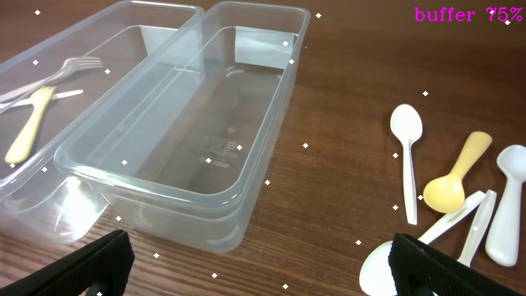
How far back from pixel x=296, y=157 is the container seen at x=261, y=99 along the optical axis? about 2.9 inches
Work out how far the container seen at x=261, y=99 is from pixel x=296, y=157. about 4.6 inches
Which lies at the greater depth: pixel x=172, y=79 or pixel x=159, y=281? pixel x=172, y=79
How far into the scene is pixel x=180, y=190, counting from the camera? about 6.1 inches
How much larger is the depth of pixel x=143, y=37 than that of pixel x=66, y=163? about 9.2 inches
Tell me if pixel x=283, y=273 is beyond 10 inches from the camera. no
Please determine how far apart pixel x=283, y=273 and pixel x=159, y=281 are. about 3.9 inches
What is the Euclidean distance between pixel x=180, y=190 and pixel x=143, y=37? about 13.3 inches
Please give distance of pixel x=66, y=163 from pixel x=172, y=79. about 6.2 inches
